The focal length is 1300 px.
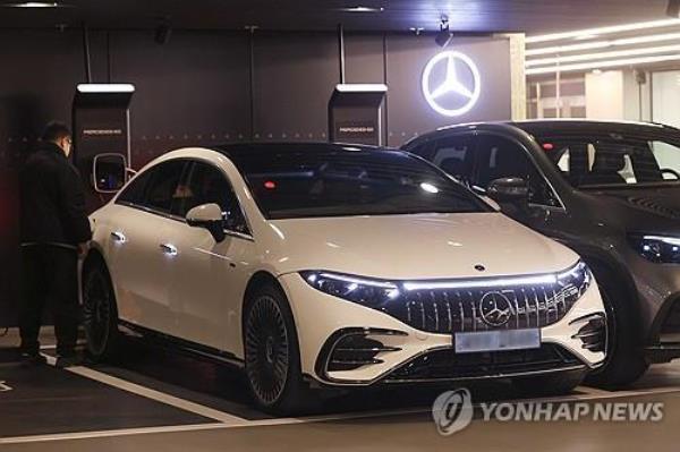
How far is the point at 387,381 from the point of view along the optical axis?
276 inches

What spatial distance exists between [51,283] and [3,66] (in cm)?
357

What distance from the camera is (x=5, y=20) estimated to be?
474 inches

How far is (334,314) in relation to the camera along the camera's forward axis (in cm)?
693

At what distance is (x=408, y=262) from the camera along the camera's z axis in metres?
7.17

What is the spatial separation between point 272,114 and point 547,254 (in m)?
6.55

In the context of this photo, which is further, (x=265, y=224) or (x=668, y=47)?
(x=668, y=47)

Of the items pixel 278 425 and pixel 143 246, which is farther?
pixel 143 246

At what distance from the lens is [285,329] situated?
720cm

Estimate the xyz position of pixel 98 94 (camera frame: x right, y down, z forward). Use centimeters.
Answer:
(-233, -127, 1254)

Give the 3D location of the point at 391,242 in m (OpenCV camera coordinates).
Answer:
(0.29, 0.10, 7.40)

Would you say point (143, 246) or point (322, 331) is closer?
point (322, 331)

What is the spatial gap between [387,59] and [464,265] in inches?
288

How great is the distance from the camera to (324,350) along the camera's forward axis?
6.94m

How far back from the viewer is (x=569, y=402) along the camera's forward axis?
7.79 m

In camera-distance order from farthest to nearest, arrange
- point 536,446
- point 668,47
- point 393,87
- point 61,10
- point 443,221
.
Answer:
point 668,47 → point 393,87 → point 61,10 → point 443,221 → point 536,446

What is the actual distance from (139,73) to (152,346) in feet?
15.8

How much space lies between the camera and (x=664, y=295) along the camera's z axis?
26.1 ft

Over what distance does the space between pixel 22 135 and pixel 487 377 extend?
693 centimetres

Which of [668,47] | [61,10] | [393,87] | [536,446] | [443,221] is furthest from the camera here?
[668,47]

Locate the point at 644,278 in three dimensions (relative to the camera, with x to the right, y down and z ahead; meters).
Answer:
(1.87, 0.32, 8.01)

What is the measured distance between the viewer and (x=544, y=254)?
757 cm

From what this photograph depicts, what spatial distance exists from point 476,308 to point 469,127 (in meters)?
3.14
